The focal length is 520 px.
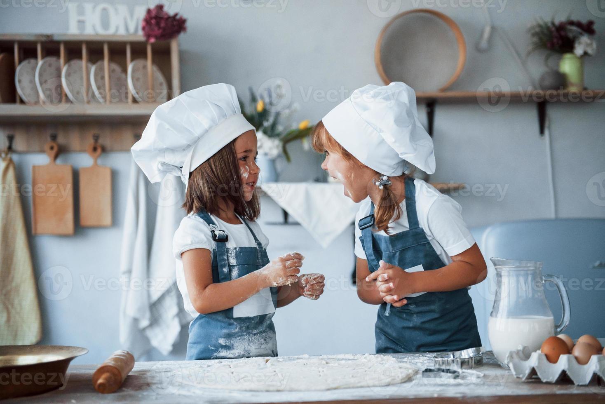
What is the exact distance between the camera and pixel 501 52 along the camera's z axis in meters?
2.11

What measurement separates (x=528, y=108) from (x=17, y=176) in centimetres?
201

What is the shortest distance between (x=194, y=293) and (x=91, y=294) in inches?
47.0

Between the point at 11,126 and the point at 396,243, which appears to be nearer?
the point at 396,243

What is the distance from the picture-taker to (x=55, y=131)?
6.36 ft

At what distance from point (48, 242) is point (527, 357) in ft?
5.75

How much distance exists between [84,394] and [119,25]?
5.35ft

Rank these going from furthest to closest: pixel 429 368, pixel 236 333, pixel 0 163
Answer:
pixel 0 163, pixel 236 333, pixel 429 368

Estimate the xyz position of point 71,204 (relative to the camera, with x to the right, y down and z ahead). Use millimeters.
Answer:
(-845, 8, 1904)

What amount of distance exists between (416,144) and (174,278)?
1113mm

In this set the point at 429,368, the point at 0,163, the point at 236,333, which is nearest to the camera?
the point at 429,368

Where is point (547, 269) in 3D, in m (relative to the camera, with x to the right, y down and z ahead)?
(0.70, 0.19, 1.48)

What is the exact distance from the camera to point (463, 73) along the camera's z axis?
2.08 meters

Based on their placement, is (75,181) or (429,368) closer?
(429,368)

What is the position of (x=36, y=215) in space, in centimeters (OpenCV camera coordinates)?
(-97, 5, 189)

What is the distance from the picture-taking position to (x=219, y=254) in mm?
1022

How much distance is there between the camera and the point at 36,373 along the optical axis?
25.3 inches

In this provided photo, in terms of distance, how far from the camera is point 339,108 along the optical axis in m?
1.11

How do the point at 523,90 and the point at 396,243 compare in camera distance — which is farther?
the point at 523,90

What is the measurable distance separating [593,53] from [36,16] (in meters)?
2.11

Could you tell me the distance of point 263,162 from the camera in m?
1.89

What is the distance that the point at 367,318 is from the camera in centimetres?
204

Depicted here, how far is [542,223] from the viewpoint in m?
1.48
